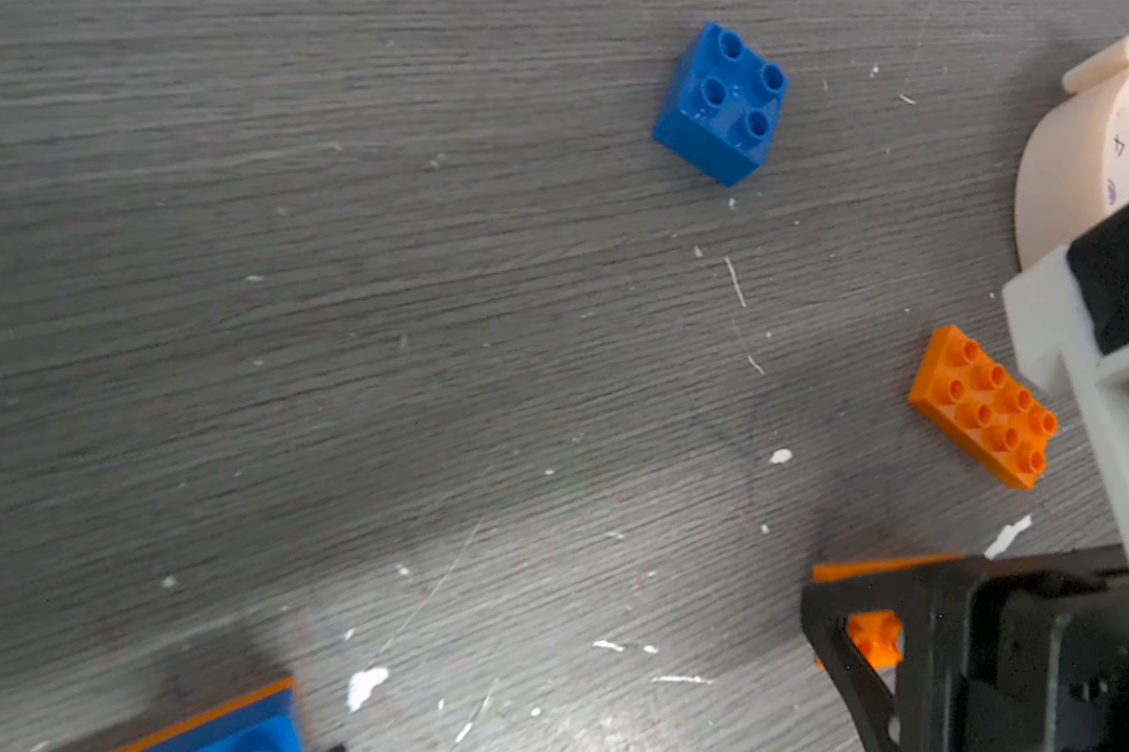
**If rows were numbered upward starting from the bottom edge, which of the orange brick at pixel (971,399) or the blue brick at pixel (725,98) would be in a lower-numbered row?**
the orange brick

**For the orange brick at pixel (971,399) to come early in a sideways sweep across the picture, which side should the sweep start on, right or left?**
right

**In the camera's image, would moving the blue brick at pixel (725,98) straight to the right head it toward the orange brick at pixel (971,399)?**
yes

